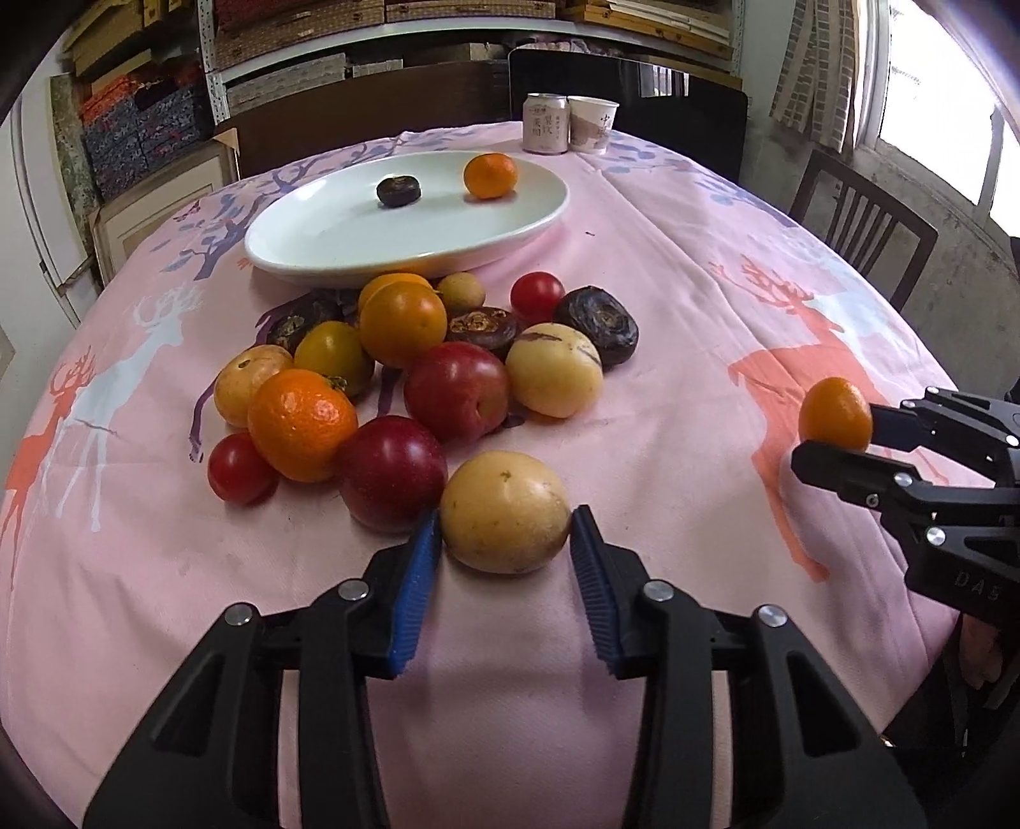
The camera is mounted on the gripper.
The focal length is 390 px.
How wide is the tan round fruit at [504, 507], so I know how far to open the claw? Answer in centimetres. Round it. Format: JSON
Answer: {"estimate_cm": 4}
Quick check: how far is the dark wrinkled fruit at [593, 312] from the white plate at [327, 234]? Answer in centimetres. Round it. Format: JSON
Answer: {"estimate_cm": 24}
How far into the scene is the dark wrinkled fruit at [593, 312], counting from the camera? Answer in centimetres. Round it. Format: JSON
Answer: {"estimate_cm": 18}
